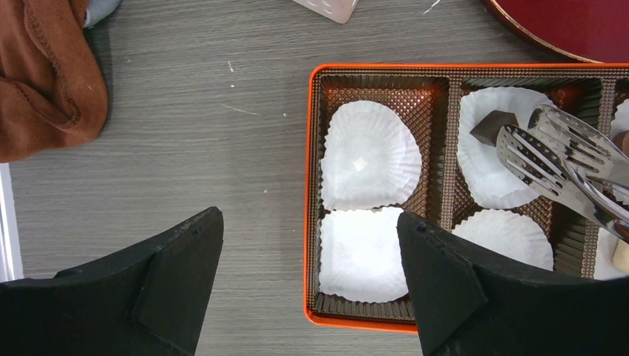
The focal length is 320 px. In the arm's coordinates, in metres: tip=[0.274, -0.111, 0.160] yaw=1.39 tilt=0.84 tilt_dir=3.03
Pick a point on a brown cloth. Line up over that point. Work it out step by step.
Brown cloth: pixel (53, 90)
Spot straight below the gripper: (323, 196)
Gap right in the picture ≈ -0.258 m
Gap up in the picture ≈ 0.098 m
Picture right, in the arm's axes = (cos(yaw), sin(yaw)) = (cos(1.39), sin(1.39)) = (0.180, 0.984)
Picture up, in the arm's axes = (-sin(yaw), cos(yaw)) = (-0.984, 0.180)
Move = gap right × picture right + gap up × picture up = -0.258 × (0.180, 0.984) + 0.098 × (-0.984, 0.180) = (-0.143, -0.236) m
Target = tip + move = (0.274, -0.111) + (-0.143, -0.236) = (0.131, -0.347) m
Length of the move = √((-0.143)² + (-0.236)²) = 0.276 m
Lined up before the move (within 0.02 m)? 0.276 ≥ 0.02, so no
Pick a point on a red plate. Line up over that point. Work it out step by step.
Red plate: pixel (579, 27)
Spot straight below the gripper: (323, 196)
Gap right in the picture ≈ 0.208 m
Gap up in the picture ≈ 0.136 m
Picture right, in the arm's axes = (cos(yaw), sin(yaw)) = (cos(1.39), sin(1.39)) = (0.180, 0.984)
Picture up, in the arm's axes = (-sin(yaw), cos(yaw)) = (-0.984, 0.180)
Move = gap right × picture right + gap up × picture up = 0.208 × (0.180, 0.984) + 0.136 × (-0.984, 0.180) = (-0.096, 0.229) m
Target = tip + move = (0.274, -0.111) + (-0.096, 0.229) = (0.178, 0.118) m
Length of the move = √((-0.096)² + 0.229²) = 0.248 m
Lined up before the move (within 0.02 m)? 0.248 ≥ 0.02, so no
